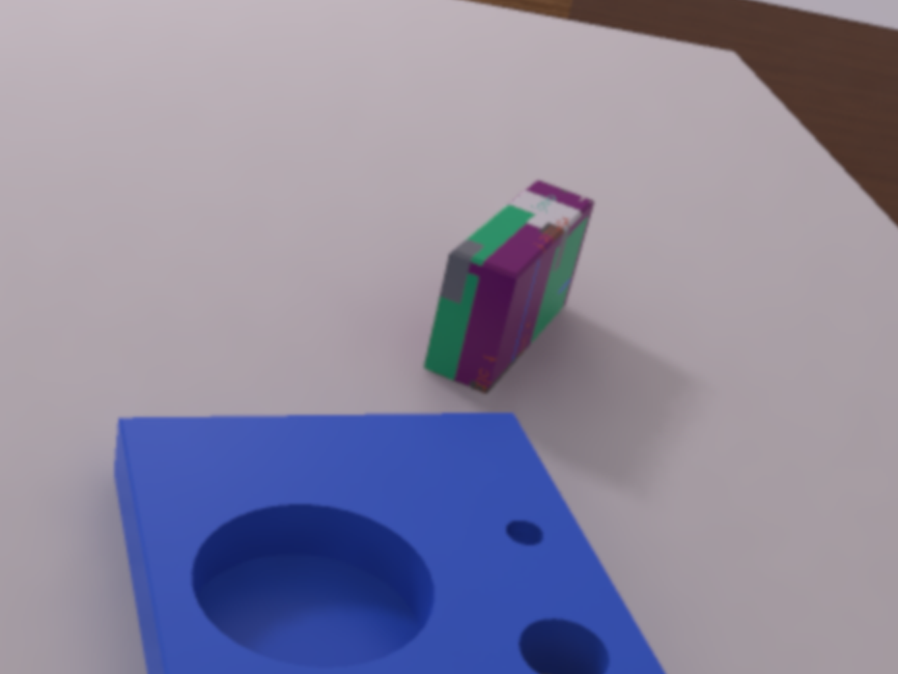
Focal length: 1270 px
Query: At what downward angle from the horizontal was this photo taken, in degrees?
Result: 29
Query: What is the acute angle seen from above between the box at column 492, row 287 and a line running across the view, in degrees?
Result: 66
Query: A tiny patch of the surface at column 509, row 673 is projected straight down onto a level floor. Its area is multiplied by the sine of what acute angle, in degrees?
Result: 90
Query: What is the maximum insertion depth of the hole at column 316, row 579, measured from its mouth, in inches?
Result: 0.4
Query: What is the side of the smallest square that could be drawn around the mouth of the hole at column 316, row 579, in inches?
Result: 1.4
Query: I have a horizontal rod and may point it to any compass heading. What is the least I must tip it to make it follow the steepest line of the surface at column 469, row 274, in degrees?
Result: 89
